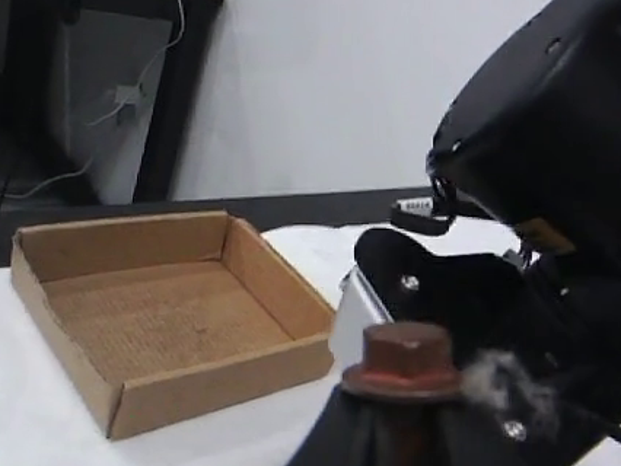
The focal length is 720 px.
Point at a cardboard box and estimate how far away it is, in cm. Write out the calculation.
Position in the image: (169, 312)
Edge pixels: (47, 342), (291, 266)
Size in the image = sqrt((291 - 47)^2 + (342 - 266)^2) = 256 px
Actual size: about 16.6 cm
Distance from the camera = focal length * actual size / size in the image = 720 * 16.6 / 256 = 46.7 cm
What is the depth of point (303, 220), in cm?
67.6
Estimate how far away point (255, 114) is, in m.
1.38
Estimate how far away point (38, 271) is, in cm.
46.7
